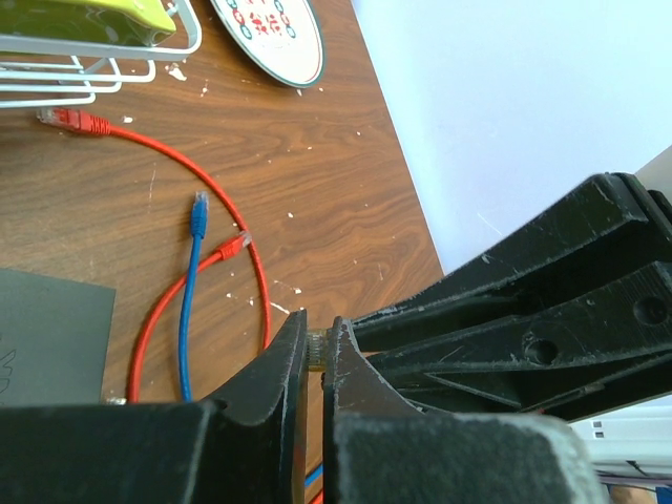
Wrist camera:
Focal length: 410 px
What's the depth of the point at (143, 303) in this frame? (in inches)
11.4 inches or so.
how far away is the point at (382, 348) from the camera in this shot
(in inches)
I'd estimate 6.8 inches.
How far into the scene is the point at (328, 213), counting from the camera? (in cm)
Looks like 50.8 centimetres.
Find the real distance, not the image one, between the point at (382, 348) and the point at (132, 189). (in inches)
That's roughly 9.3 inches.
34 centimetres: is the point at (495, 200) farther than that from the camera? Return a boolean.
true
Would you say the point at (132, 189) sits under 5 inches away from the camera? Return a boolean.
false
